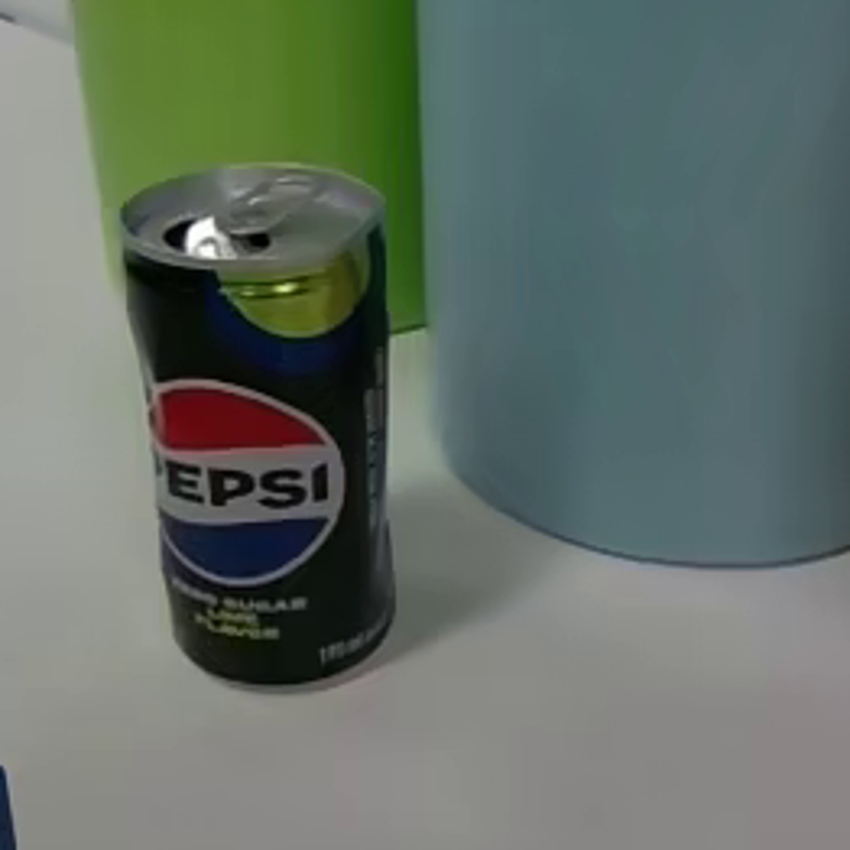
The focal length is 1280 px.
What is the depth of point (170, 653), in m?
0.292
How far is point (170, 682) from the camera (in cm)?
28.3
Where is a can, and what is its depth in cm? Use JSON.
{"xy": [261, 332], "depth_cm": 23.7}
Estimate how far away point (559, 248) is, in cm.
29.4
